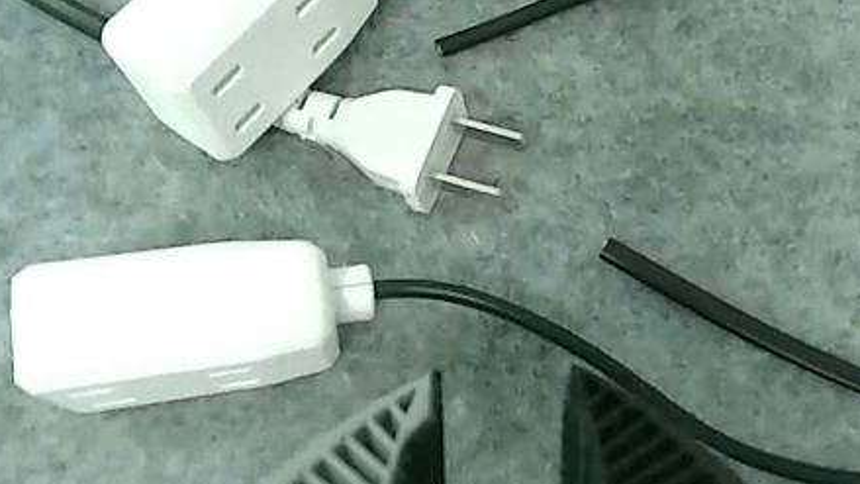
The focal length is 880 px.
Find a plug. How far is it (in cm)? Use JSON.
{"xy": [402, 138], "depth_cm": 17.6}
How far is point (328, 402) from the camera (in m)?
0.170
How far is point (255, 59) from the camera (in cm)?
16.5
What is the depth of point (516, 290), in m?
0.181
